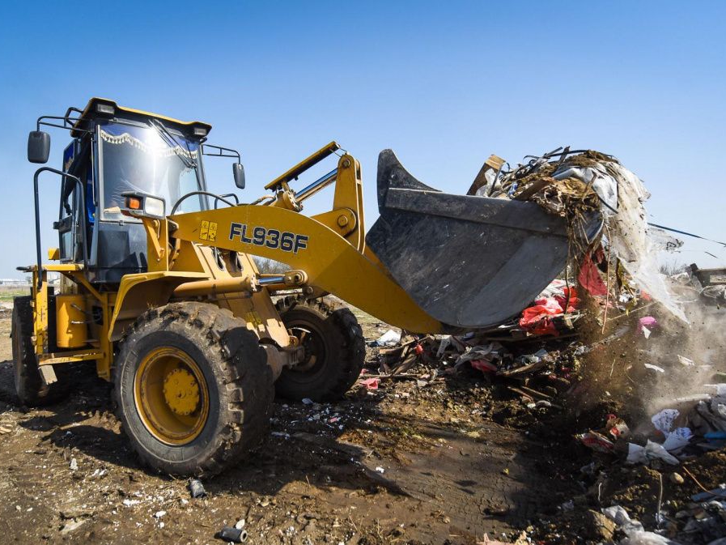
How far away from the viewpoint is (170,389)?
3833mm

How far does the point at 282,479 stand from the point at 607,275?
259 cm

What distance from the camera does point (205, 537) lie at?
9.42 feet

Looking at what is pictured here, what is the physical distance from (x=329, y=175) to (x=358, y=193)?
1.42 feet

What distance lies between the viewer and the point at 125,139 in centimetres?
516

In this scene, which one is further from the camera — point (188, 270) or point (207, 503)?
point (188, 270)

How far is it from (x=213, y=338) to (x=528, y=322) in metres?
4.36

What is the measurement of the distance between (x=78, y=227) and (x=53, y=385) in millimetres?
1860

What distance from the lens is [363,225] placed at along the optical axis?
3.77 meters

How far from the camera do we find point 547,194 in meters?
2.77

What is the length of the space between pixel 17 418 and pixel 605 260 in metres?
5.93

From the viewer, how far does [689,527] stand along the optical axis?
2.44 m

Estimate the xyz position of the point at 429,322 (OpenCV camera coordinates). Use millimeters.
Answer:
(457, 346, 3378)

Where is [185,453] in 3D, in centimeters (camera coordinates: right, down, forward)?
(-128, 130, 352)

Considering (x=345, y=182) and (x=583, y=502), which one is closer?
(x=583, y=502)

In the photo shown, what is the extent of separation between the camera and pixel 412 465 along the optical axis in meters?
3.86

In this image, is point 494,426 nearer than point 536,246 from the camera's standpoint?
No

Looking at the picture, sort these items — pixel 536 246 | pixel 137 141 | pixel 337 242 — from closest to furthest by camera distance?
1. pixel 536 246
2. pixel 337 242
3. pixel 137 141

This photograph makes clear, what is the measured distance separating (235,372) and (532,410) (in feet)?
10.5

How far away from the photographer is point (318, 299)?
5.57 metres

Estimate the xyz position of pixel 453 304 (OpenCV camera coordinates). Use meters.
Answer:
(0.55, 0.19, 2.98)

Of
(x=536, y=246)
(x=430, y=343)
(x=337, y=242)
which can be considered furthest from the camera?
(x=430, y=343)

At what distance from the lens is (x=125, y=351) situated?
12.8ft
